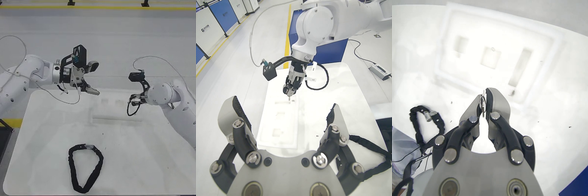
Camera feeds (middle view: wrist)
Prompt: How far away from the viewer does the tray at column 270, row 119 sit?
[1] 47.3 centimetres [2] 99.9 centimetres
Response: [1] 47.3 centimetres

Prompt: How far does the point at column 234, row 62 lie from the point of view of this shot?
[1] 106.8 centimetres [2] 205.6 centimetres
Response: [2] 205.6 centimetres

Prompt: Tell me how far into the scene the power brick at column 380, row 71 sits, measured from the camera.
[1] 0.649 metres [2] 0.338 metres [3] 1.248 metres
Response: [3] 1.248 metres

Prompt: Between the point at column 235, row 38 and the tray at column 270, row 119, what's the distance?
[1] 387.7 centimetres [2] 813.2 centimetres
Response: [1] 387.7 centimetres

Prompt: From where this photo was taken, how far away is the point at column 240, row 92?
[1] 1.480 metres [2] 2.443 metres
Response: [1] 1.480 metres

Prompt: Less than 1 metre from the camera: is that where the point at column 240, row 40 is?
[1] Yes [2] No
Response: [2] No

